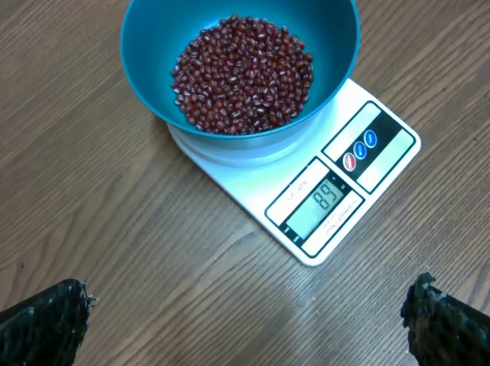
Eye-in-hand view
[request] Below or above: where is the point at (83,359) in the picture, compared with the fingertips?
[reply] below
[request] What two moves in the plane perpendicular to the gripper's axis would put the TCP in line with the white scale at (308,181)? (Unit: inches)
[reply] 1.9 to the right, 2.0 down
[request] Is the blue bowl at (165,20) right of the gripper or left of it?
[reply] left
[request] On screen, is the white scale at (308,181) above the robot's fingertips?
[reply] yes
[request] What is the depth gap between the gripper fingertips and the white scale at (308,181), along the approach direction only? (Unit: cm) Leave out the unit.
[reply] 18.2
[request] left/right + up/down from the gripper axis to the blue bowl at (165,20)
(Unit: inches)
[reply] 2.8 to the left, 2.8 up
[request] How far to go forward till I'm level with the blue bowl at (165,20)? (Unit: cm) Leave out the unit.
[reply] 23.5
